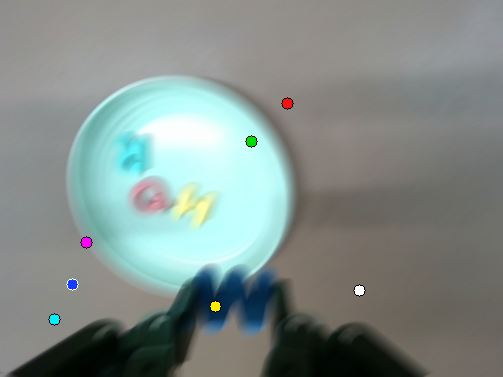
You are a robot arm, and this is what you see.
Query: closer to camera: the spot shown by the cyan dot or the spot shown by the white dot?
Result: Out of the spot shown by the cyan dot and the spot shown by the white dot, closest to the camera is the spot shown by the white dot.
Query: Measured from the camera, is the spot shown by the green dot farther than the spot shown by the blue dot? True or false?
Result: false
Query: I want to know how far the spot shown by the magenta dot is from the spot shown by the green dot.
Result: Taking depth into account, the spot shown by the magenta dot and the spot shown by the green dot are 21.3 cm apart.
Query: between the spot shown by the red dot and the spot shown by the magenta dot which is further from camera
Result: Ranking the spot shown by the red dot and the spot shown by the magenta dot by depth, the farther comes out as the spot shown by the magenta dot.
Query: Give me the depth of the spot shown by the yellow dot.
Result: The range from the camera to the spot shown by the yellow dot is 14.6 cm.
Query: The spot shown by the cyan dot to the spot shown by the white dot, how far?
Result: The real-world distance between the spot shown by the cyan dot and the spot shown by the white dot is approximately 35.3 cm.
